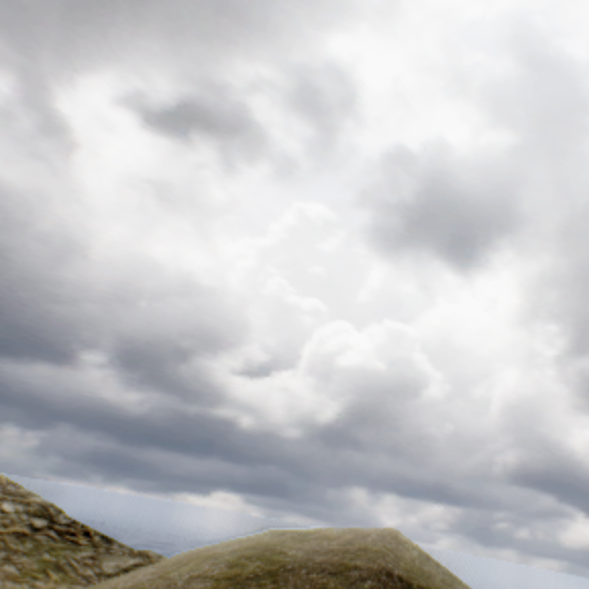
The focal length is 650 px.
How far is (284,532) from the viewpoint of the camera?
13.4 m

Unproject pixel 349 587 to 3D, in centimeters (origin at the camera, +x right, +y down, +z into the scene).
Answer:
(97, 484, 1027)

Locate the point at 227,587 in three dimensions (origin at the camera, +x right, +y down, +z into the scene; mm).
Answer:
(-962, 4828, 10595)

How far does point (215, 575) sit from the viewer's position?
432 inches

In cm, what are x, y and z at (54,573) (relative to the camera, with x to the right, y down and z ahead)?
(-1073, 1341, 3240)

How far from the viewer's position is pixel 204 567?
1131 centimetres

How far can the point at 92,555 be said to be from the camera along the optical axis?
34.5 meters

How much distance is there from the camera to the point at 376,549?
461 inches

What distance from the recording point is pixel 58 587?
31.6m

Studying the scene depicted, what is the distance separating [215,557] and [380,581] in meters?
3.26

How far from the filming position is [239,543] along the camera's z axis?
1320cm

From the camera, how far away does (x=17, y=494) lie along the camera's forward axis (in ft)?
122

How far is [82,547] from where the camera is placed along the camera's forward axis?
1374 inches
